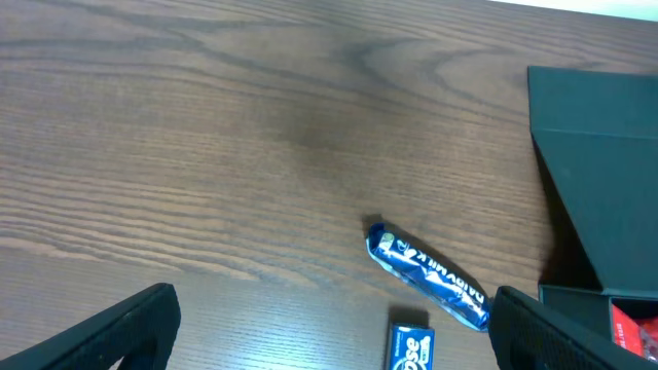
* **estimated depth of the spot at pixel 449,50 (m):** 0.38
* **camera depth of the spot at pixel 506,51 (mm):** 384
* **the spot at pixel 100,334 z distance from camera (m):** 0.07
